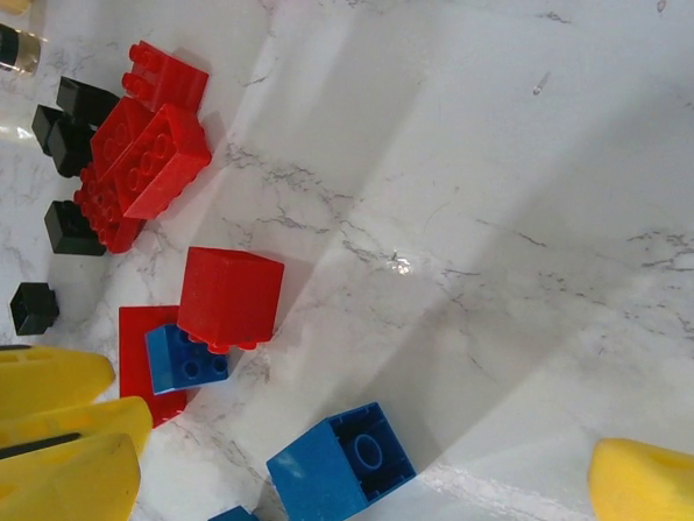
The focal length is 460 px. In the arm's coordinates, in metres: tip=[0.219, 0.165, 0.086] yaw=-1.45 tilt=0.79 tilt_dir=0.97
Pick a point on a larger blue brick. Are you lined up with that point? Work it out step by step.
Larger blue brick: at (341, 466)
Spot straight below the gripper: (499, 402)
Offset right in the picture ≈ -0.043 m
Offset up in the picture ≈ -0.022 m
Picture right, in the arm's axes = (cos(yaw), sin(yaw)) = (cos(-1.45), sin(-1.45)) = (0.121, -0.993)
Picture up, in the arm's axes = (-sin(yaw), cos(yaw)) = (0.993, 0.121)
Move = offset right * picture right + offset up * picture up = -0.043 * (0.121, -0.993) + (-0.022) * (0.993, 0.121) = (-0.027, 0.040) m
Goal = tip + move = (0.219, 0.165) + (-0.027, 0.040) = (0.192, 0.205) m
Length of the move = sqrt((-0.027)^2 + 0.040^2) = 0.048 m
Lined up (within 0.02 m)? 0.048 >= 0.02, so no
